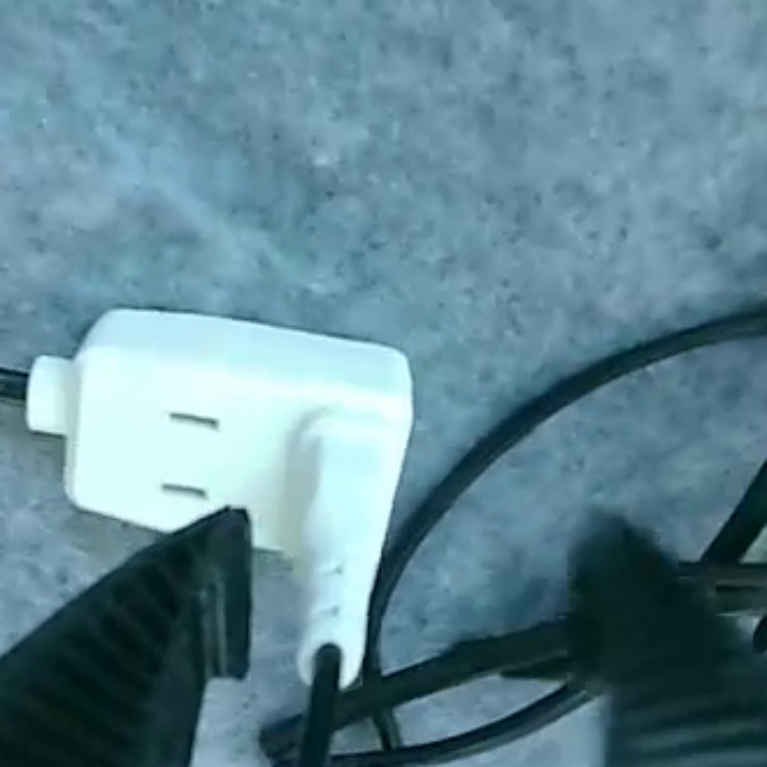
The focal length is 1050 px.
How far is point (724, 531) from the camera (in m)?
0.173
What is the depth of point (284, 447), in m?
0.163
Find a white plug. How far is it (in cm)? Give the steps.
Position in the image: (184, 414)
Endpoints: (66, 454), (387, 521)
Span in pixels = sqrt((387 - 66)^2 + (521 - 454)^2) = 328 px
Physical span: about 5.3 cm
Depth = focal length * physical span / span in pixels = 1050 * 5.3 / 328 = 17.0 cm
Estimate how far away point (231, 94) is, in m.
0.154
